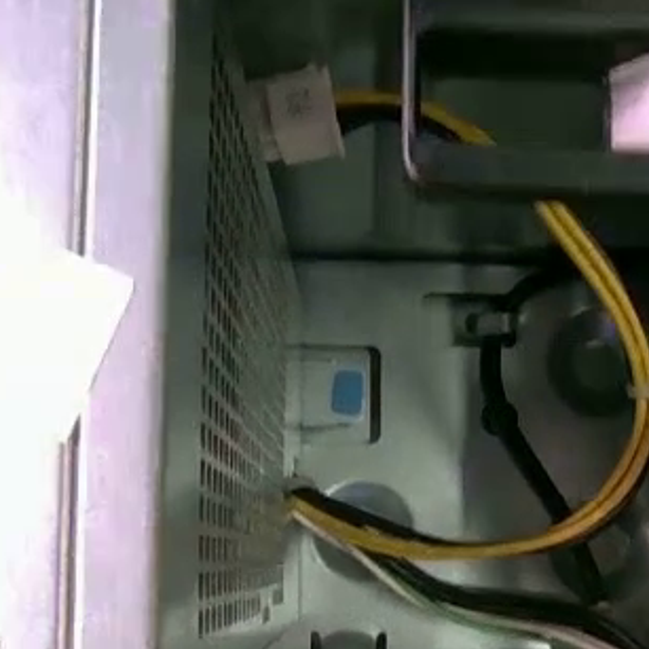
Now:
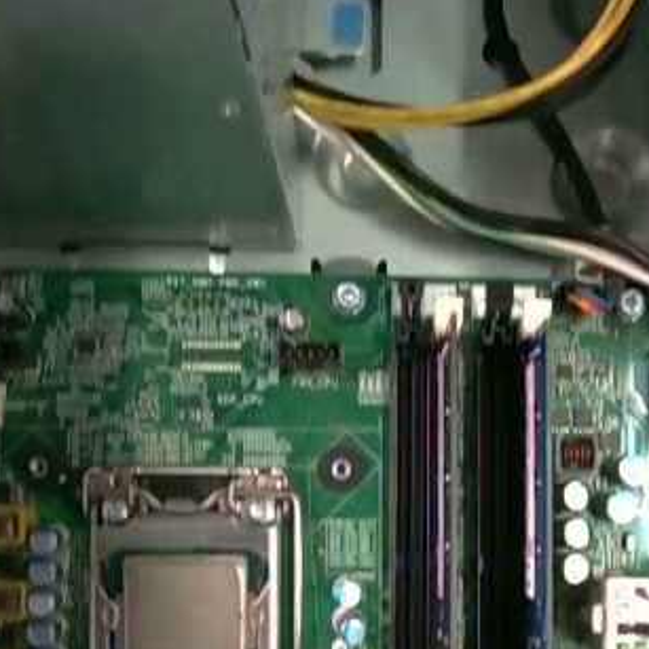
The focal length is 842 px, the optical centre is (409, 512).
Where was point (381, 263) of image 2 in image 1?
[380, 635]
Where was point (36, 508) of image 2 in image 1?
out of view
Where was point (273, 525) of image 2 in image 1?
out of view
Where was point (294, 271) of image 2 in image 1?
out of view
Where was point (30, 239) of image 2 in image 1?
hidden
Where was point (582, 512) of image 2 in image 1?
out of view
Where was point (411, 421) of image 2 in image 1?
out of view
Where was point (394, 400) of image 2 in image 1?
out of view
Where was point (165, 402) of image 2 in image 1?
out of view
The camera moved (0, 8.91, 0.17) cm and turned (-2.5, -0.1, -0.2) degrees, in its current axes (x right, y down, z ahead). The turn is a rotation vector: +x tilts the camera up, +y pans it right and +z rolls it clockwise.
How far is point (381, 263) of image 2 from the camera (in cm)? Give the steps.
Match in image 1: (380, 635)
Lens distortion: small
Without the rotation = (380, 635) rotated by (2.5, 0.1, 0.2) degrees = (381, 598)
Disparity in y = 598 − 263 = 335 px
Pixels from centre = 598 − 512 = 86 px
Depth = (focal length × move down − pixels from centre × move ahead) ÷ disparity = (842 × 8.91 − 86 × 0.17) ÷ 335 = (7502.22 − 14.62) ÷ 335 = 7487.6 ÷ 335 = 22.4 cm
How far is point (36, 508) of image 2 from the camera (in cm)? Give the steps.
Match in image 1: out of view, so can't triangulate
Depth by eye ≈ 20.7 cm
